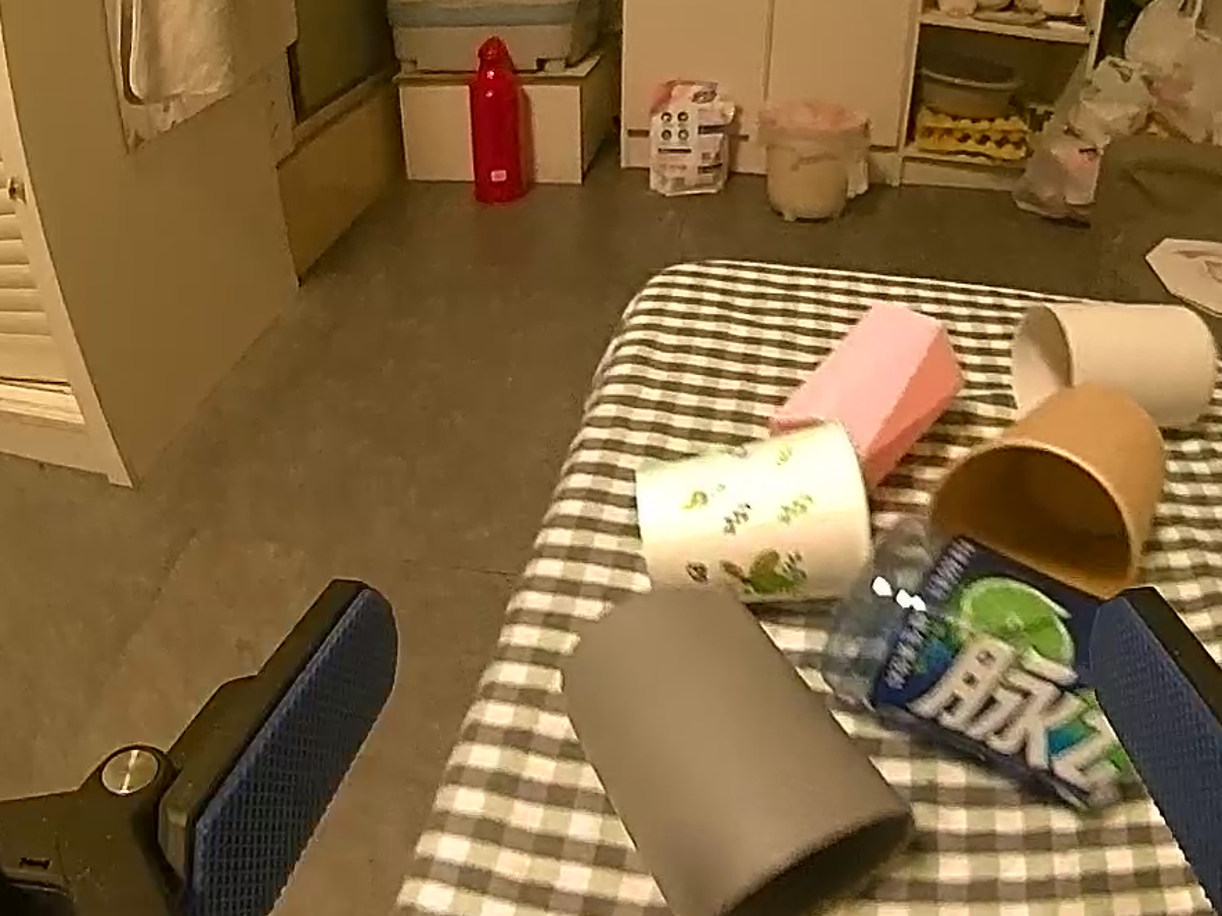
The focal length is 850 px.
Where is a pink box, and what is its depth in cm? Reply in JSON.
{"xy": [891, 372], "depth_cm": 38.7}
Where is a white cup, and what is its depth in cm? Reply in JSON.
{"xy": [1153, 354], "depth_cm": 40.4}
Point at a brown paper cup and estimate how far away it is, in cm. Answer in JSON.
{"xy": [1099, 449], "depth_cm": 29.1}
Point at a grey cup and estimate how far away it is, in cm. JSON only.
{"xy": [745, 797], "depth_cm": 19.2}
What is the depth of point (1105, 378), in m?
0.40
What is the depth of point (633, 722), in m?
0.22
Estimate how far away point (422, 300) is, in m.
1.53
